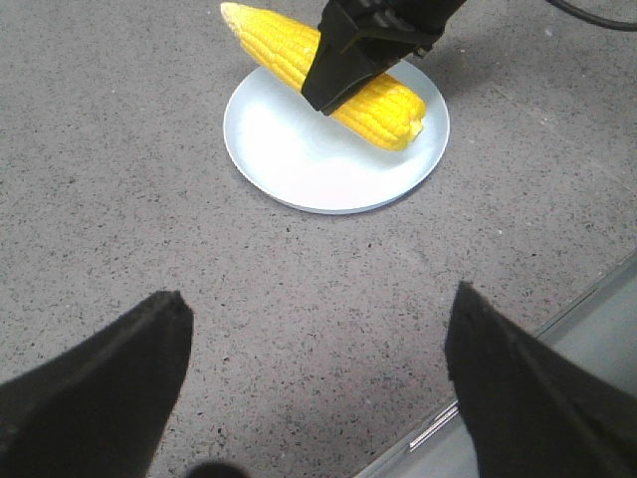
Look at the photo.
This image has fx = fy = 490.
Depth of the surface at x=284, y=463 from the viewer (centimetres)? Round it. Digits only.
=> 28
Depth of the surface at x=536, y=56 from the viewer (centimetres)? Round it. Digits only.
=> 46
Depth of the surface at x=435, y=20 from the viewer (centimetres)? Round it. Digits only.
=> 30
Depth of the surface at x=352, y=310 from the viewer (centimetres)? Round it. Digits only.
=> 33
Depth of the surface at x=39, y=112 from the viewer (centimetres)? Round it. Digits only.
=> 44
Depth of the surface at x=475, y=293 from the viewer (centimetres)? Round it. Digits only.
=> 11
